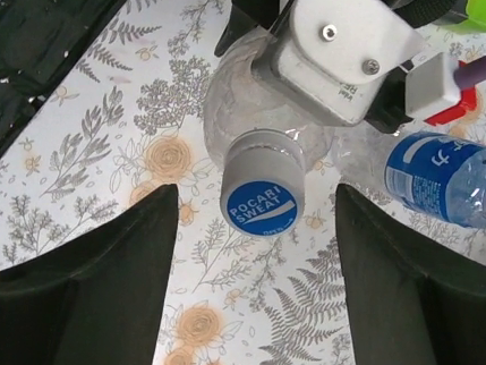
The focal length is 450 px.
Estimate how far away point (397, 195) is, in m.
0.34
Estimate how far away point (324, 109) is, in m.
0.16
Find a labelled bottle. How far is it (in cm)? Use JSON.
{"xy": [457, 180], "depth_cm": 28.8}
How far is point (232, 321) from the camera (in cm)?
44.5
